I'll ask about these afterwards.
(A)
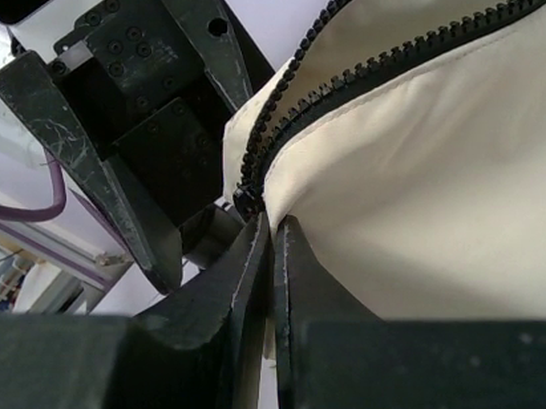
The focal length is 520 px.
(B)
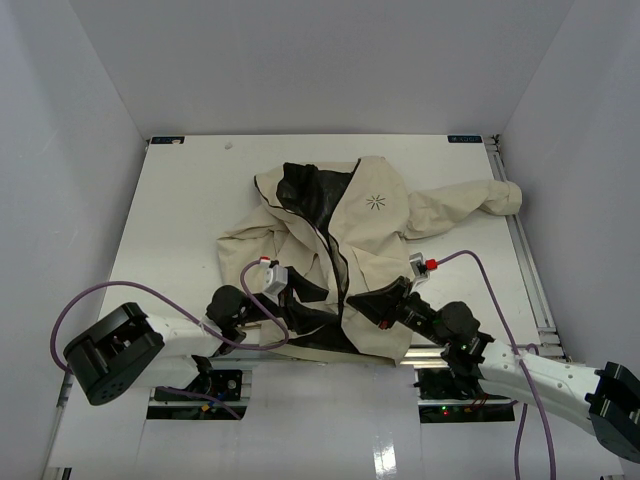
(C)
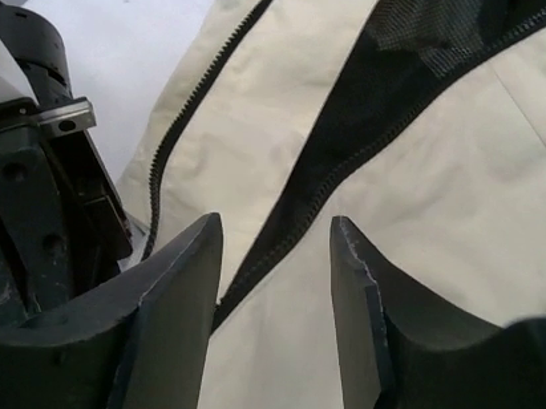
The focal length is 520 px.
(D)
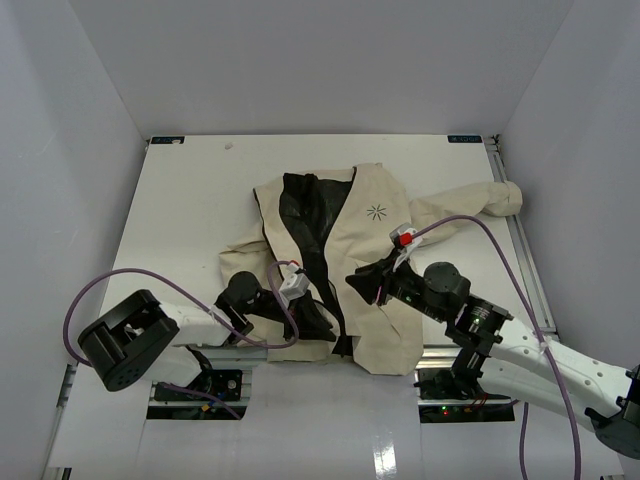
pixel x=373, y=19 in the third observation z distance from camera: 306 mm
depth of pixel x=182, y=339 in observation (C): 99 mm
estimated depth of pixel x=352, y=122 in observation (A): 133 mm
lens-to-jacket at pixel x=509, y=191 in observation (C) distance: 265 mm
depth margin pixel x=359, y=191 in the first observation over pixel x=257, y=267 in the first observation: 37 mm
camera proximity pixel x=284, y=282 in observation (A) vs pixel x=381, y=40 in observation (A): Pixel x=284, y=282 in observation (A)
